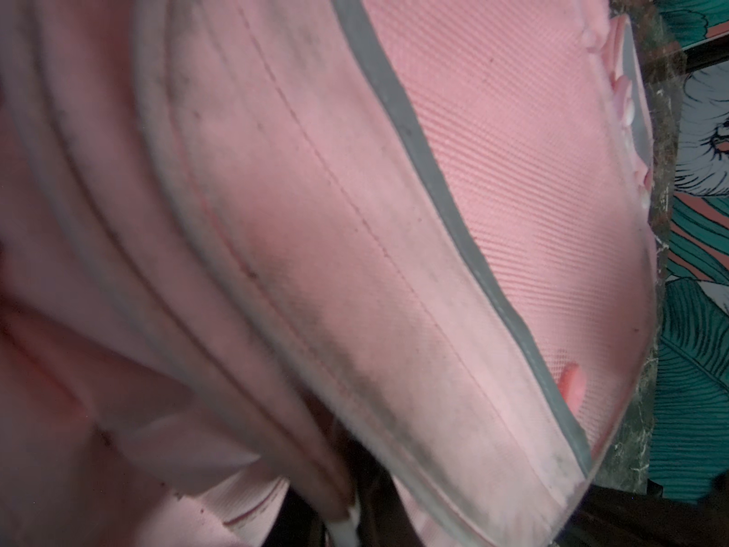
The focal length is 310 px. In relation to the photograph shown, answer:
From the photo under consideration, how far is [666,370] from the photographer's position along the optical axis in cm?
61.4

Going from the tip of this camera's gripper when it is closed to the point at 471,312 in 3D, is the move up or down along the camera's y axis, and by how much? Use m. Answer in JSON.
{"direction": "up", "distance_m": 0.038}

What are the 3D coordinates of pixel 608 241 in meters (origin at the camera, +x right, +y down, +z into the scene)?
(0.104, -0.013, 0.141)

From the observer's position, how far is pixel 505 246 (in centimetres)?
9.8

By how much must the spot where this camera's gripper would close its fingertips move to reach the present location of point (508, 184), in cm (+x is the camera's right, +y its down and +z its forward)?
(5.4, -7.4, 0.4)

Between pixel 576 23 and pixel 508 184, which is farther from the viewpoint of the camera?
pixel 576 23

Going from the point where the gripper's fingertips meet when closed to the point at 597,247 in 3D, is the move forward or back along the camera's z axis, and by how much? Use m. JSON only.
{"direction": "forward", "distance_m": 0.038}

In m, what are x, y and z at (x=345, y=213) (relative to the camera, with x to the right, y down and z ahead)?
(-0.004, -0.012, 0.062)

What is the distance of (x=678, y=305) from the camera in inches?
23.89

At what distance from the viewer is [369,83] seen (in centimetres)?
6.5

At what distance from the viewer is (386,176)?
0.067 meters

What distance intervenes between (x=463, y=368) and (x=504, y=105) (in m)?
0.075

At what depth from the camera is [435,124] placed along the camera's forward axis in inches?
3.09

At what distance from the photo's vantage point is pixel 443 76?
79 mm

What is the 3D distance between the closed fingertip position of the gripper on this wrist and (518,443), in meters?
0.059

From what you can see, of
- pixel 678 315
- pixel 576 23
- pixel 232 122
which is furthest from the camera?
pixel 678 315

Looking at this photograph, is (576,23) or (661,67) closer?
(576,23)

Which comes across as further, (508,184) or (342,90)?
(508,184)

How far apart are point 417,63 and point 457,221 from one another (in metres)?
0.037

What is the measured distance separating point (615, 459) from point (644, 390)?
0.395 feet

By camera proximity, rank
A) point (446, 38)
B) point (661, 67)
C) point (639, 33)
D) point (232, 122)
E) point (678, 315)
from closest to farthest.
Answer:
1. point (232, 122)
2. point (446, 38)
3. point (639, 33)
4. point (661, 67)
5. point (678, 315)

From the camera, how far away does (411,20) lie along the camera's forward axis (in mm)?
72

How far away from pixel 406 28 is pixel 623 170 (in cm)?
14.7

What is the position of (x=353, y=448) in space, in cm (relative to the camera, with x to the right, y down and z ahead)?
(-0.3, 3.9, 7.4)

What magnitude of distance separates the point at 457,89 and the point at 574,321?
9.1 centimetres

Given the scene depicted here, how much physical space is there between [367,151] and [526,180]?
0.065m

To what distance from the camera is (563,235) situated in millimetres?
116
